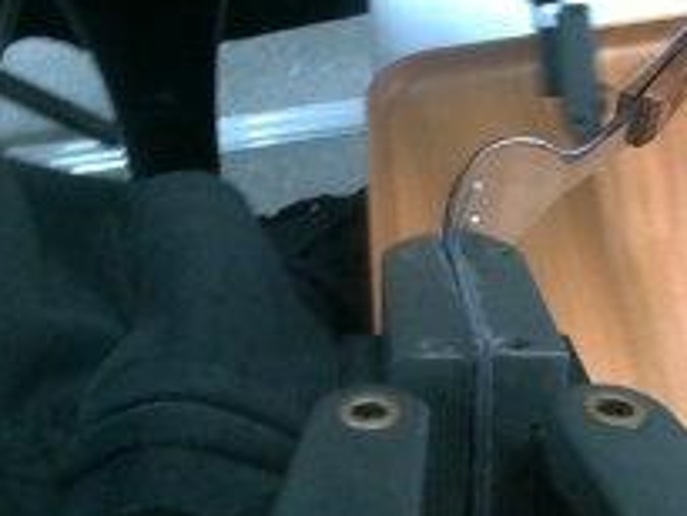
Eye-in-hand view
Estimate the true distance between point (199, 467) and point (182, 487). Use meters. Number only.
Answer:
0.007
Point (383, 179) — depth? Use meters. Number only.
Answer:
0.308
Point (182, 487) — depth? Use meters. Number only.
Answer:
0.197
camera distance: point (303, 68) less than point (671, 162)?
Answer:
no
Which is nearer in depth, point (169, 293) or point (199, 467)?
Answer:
point (199, 467)
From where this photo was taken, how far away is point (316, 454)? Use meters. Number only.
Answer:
0.066
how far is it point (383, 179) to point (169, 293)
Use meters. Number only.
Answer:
0.103
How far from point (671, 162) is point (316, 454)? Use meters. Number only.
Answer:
0.263
